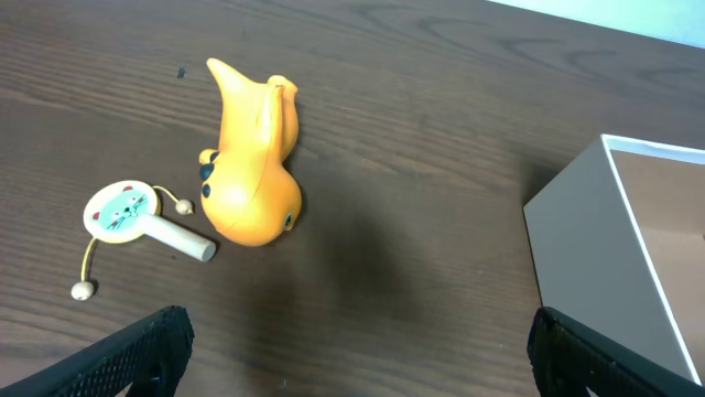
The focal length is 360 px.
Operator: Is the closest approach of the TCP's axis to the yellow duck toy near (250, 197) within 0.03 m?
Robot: No
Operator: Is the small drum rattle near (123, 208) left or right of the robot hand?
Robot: Left
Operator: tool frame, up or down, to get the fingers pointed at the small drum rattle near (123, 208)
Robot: Down
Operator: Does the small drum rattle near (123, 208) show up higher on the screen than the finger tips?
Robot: Yes
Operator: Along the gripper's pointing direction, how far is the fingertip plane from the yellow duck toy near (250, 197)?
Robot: Approximately 0.131 m
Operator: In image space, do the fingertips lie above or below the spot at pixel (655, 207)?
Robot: Below
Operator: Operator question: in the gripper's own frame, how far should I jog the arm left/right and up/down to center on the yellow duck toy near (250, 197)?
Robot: 0.065 m to the left, 0.026 m down
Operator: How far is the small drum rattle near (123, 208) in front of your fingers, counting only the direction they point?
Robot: Approximately 0.162 m
